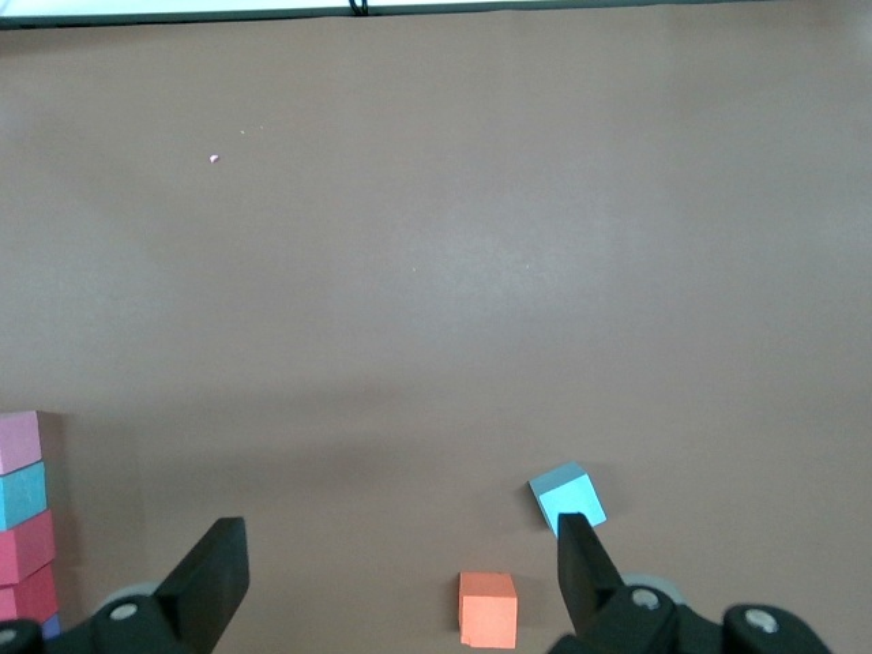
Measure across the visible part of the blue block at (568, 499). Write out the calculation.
Real span ≈ 6.3 cm
Endpoints: (542, 512), (593, 489)
Span in pixels = sqrt((593 - 542)^2 + (512 - 489)^2) = 56 px
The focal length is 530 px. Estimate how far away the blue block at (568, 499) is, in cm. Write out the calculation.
Distance = focal length * real span / span in pixels = 530 * 6.3 / 56 = 59.6 cm
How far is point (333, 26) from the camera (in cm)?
62.4
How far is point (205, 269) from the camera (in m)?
0.627
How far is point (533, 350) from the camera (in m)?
0.642
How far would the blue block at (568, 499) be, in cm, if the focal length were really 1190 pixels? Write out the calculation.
Distance = focal length * real span / span in pixels = 1190 * 6.3 / 56 = 133.9 cm
